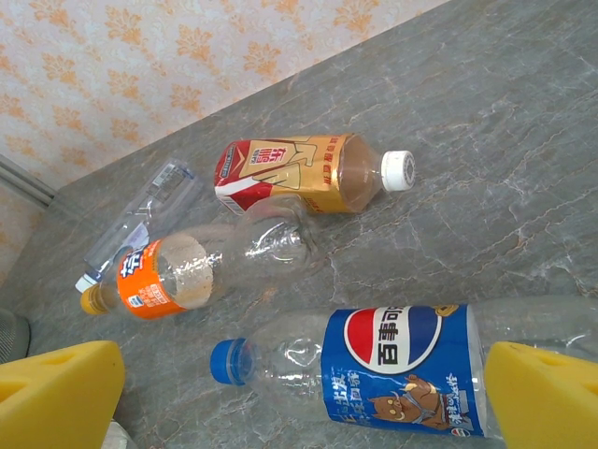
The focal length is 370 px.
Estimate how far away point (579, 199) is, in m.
0.235
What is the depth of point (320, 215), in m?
0.338
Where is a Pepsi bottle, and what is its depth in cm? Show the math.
Pixel: (397, 369)
Endpoints: (402, 307), (409, 431)
Span in pixels = sqrt((409 - 402)**2 + (431 - 307)**2) = 124 px
Actual span ~ 6.1 cm
Distance = focal length * actual span / span in pixels = 370 * 6.1 / 124 = 18.2 cm
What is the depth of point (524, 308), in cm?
17.2
